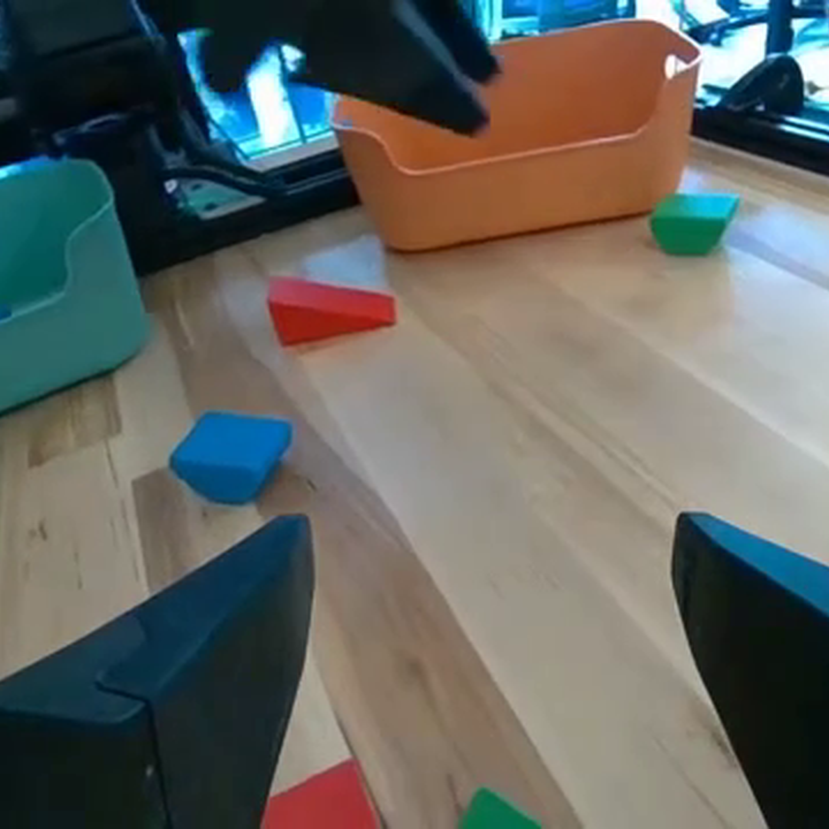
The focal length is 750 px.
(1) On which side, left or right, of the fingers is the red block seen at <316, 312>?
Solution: Left
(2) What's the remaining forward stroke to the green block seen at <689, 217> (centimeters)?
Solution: 28.5 cm
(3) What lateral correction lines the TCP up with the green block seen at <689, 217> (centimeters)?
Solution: Right 11.6 cm
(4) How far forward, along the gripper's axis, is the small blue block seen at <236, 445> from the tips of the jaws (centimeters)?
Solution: 16.6 cm
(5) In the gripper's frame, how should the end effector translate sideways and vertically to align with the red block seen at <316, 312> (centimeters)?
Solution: Left 6.8 cm, down 2.7 cm
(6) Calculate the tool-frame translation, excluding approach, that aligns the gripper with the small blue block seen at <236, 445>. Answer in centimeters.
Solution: Left 8.5 cm, down 5.4 cm
